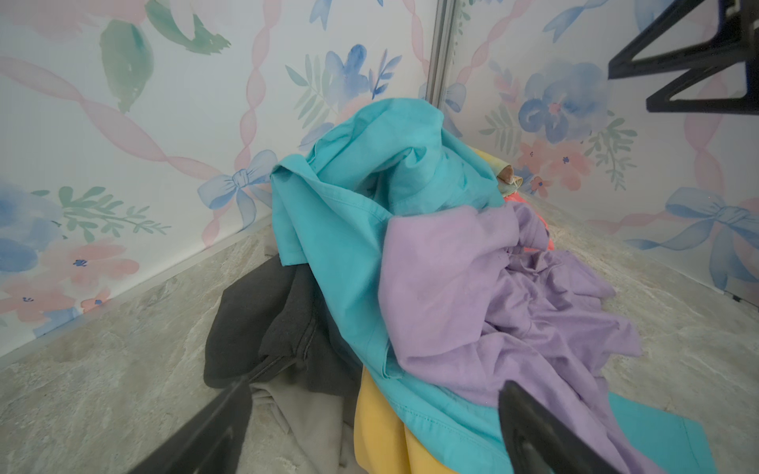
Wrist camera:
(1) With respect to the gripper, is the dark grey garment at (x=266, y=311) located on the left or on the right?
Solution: Confirmed: left.
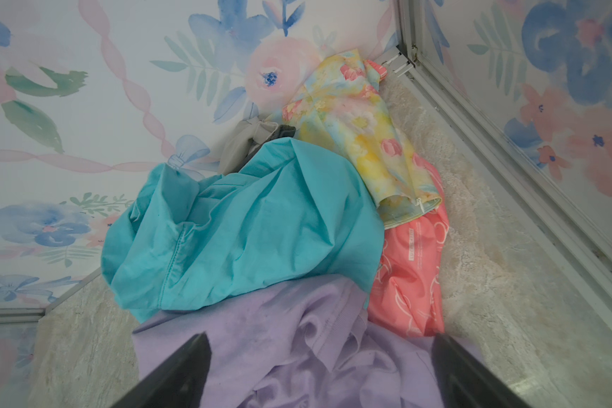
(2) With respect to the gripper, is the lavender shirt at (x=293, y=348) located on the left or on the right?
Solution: Confirmed: left.
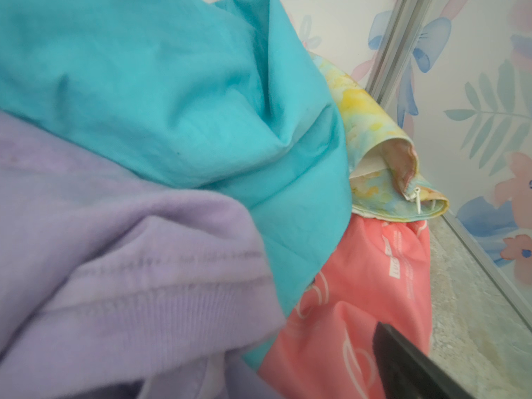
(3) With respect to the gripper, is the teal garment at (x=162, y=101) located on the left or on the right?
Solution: Confirmed: left.
